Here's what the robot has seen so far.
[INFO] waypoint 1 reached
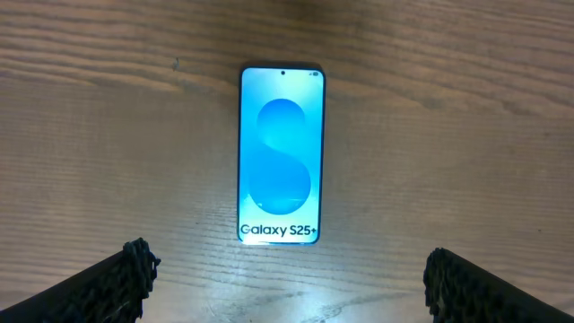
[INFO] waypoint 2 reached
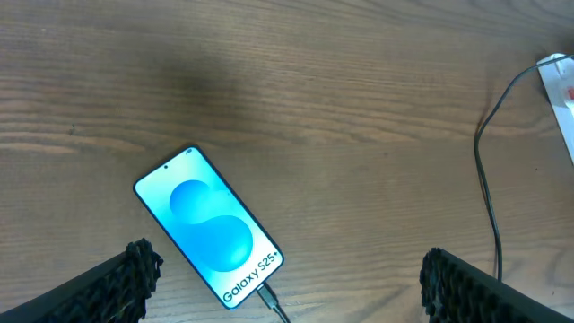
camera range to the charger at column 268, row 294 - 294 mm
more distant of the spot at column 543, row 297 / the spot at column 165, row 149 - the spot at column 543, row 297
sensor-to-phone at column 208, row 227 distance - 289 mm
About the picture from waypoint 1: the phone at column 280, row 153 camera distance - 256 mm
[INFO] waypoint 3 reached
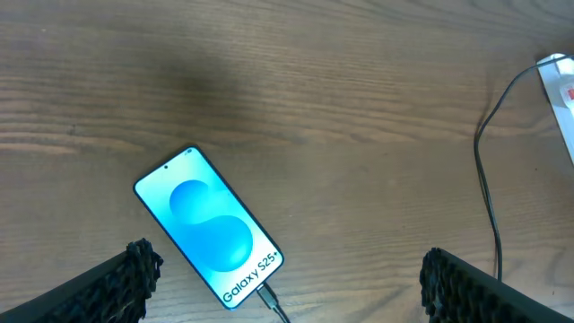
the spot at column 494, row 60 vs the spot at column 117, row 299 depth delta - 415 mm
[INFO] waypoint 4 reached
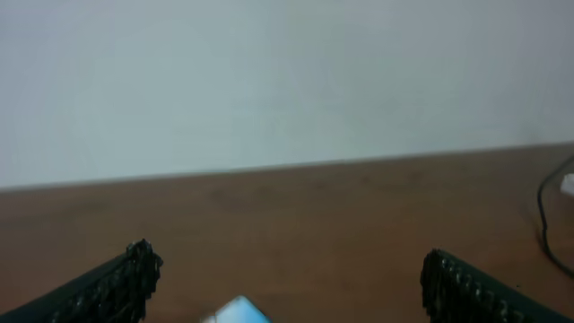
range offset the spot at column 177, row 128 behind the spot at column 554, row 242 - 165 mm
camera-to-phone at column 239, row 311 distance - 295 mm
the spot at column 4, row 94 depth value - 496 mm
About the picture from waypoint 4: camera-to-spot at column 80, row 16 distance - 475 mm
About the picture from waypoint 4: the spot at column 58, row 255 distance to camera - 383 mm
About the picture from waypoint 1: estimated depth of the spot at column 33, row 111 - 250 mm
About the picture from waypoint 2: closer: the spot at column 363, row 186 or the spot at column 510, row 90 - the spot at column 363, row 186
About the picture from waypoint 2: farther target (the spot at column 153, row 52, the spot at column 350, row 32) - the spot at column 350, row 32
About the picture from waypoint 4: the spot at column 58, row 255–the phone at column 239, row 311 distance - 273 mm
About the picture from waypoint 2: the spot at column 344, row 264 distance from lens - 329 mm
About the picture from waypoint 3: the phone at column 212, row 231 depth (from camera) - 289 mm
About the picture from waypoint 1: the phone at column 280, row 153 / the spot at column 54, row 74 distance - 207 mm
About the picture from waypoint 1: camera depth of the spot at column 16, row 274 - 259 mm
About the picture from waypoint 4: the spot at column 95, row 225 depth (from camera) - 441 mm
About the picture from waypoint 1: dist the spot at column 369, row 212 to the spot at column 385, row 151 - 59 mm
